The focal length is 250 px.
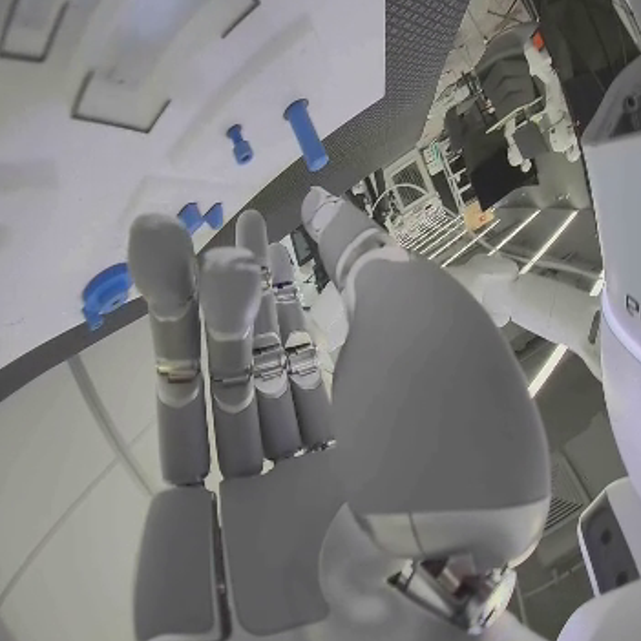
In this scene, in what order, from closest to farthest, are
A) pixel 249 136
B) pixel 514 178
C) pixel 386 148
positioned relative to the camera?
pixel 249 136 → pixel 386 148 → pixel 514 178

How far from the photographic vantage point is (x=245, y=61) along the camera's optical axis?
0.097 metres

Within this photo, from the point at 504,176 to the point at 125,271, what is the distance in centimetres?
277.6

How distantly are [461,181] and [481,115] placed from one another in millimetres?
1077

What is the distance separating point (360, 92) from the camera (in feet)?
0.632

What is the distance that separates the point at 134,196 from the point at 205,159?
56 mm

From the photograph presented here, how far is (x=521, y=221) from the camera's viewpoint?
7.651 feet

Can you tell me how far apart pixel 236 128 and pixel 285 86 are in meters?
0.040

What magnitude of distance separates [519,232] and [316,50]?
3427 millimetres

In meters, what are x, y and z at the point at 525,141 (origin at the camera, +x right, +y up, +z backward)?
(1.613, 1.136, -1.310)

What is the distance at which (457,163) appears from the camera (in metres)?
2.412

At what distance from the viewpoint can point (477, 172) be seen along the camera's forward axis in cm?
191.5

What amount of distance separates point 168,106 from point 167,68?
2.4 cm

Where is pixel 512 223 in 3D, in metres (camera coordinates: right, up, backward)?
(2.467, 0.983, -2.464)

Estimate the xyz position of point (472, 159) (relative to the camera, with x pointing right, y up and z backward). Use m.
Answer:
(1.428, 1.223, -1.851)

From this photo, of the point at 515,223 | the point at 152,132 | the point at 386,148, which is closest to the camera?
the point at 152,132

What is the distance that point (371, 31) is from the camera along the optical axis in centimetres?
12.1

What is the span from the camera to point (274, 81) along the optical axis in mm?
124

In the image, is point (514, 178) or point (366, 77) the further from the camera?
point (514, 178)

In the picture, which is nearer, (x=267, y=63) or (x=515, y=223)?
(x=267, y=63)

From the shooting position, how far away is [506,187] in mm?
1841

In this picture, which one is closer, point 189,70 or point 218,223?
point 189,70

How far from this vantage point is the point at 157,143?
11.2 cm
